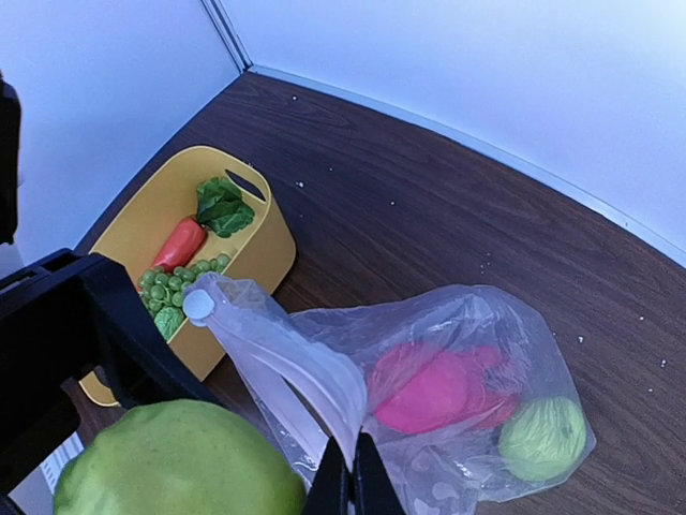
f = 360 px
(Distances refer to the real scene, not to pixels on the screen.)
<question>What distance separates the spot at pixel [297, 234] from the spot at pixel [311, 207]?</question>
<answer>Straight line: 4.3 cm.</answer>
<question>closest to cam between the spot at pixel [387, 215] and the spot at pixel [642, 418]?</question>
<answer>The spot at pixel [642, 418] is nearer.</answer>
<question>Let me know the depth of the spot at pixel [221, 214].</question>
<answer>Estimated at 49.2 cm.</answer>
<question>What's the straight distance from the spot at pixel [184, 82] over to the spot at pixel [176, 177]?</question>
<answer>They're about 36.2 cm apart.</answer>
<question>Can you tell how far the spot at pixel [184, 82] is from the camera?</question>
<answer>Its depth is about 66.6 cm.</answer>
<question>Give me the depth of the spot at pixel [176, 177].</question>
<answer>That's 45.0 cm.</answer>
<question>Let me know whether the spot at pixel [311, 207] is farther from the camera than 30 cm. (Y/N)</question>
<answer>Y</answer>
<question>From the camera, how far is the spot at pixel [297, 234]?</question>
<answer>It's 47.3 cm away.</answer>
